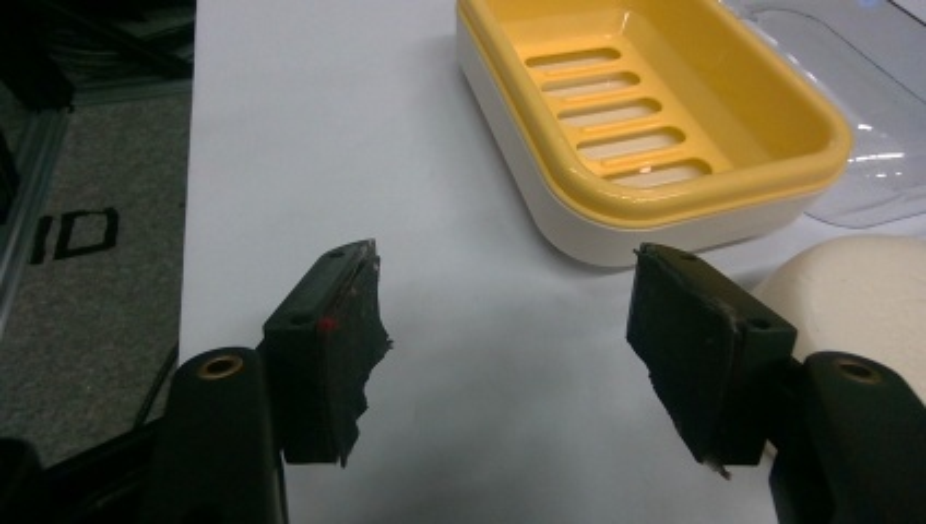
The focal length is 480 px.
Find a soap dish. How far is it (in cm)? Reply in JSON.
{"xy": [643, 121], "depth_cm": 17.7}
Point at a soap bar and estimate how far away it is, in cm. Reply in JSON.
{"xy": [863, 298], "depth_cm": 10.8}
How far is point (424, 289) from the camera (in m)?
0.146
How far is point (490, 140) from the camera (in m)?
0.184
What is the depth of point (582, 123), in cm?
17.8
